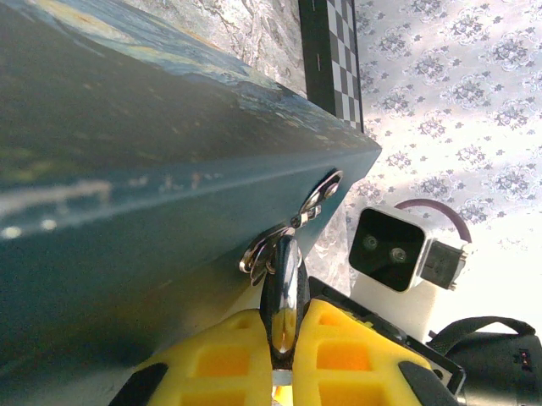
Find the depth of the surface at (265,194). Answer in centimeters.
About 7.8 cm
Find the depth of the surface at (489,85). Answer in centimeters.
About 59.8 cm
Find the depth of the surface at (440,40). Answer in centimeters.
About 62.0 cm
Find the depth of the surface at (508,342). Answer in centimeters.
About 22.1 cm
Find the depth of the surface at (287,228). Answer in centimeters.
About 10.2 cm
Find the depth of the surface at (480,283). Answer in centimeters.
About 64.7 cm
